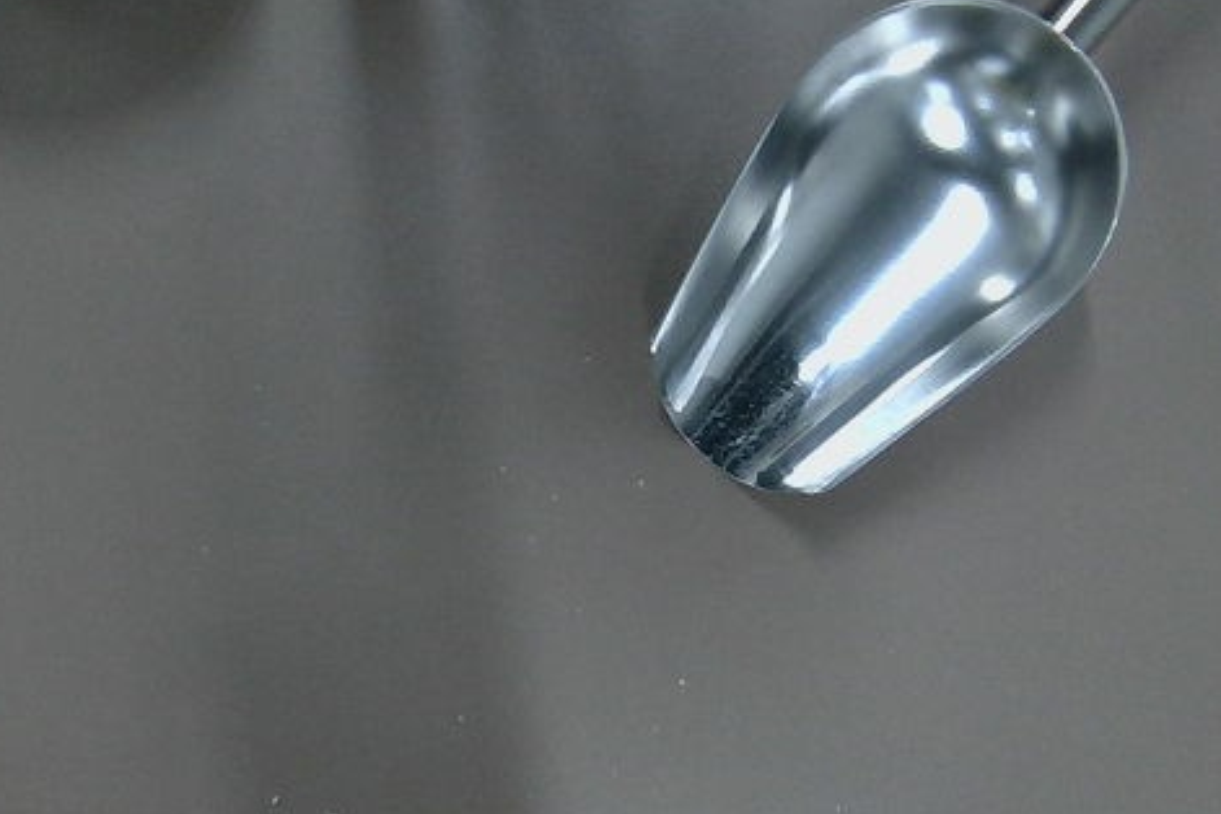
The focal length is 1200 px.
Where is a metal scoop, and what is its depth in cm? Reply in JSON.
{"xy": [895, 242], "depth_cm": 34.8}
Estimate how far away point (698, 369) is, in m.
0.358
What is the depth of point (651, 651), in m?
0.376
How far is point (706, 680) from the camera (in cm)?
37.5
